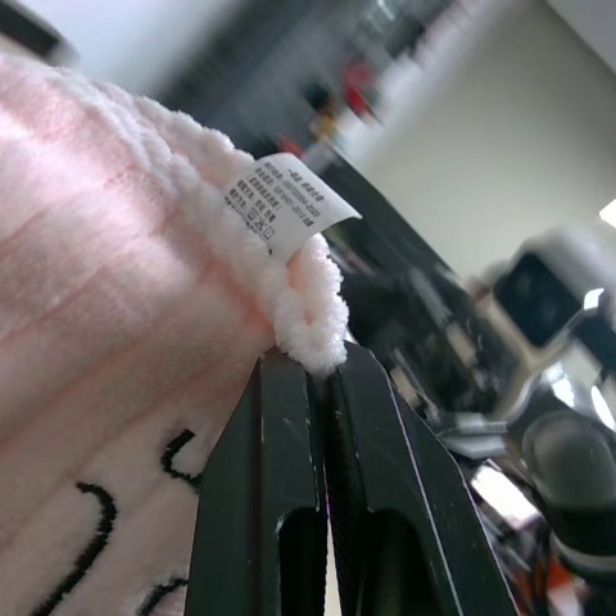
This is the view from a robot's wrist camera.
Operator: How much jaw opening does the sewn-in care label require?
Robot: About 1.8 cm
